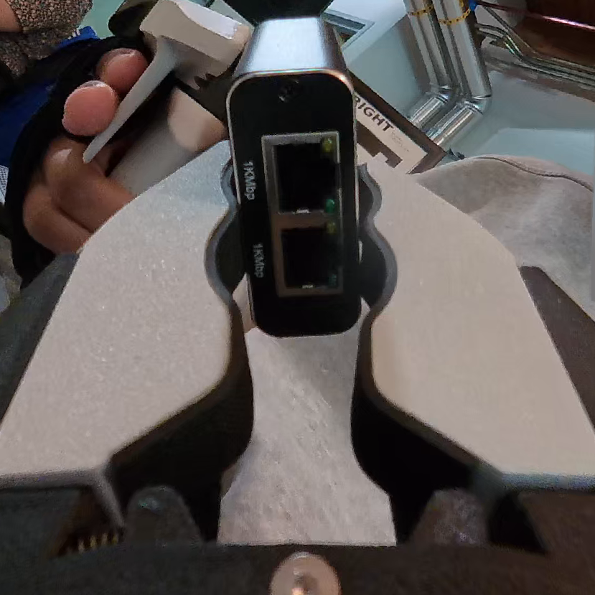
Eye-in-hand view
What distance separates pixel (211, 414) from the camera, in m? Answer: 0.074 m
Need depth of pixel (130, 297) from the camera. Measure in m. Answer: 0.088 m
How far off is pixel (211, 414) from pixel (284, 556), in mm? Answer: 21 mm
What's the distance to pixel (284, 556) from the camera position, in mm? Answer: 57 mm
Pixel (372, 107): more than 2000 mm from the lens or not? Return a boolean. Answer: false
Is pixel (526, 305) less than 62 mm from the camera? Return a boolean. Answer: false
